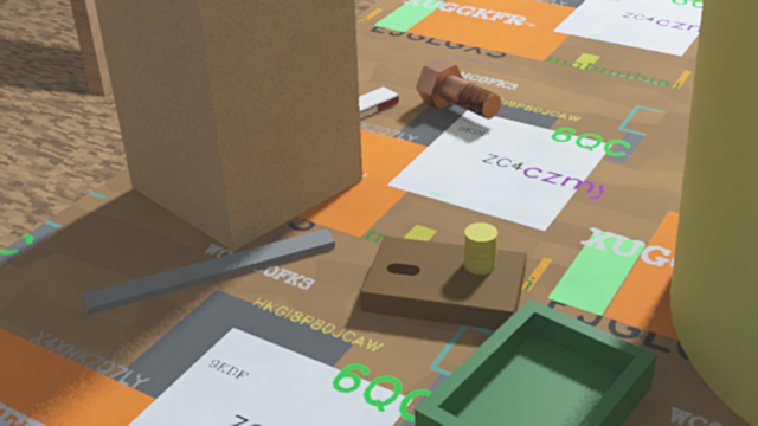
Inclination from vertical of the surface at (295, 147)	0°
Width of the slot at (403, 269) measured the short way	0.008 m
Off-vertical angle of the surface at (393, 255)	90°
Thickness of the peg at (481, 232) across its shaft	0.014 m
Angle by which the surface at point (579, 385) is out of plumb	90°
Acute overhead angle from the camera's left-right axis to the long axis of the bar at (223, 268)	23°
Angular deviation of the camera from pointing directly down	56°
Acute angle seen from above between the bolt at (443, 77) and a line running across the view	48°
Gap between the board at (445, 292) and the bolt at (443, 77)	0.129 m
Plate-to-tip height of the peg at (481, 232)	0.018 m
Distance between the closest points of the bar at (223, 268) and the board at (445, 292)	0.025 m
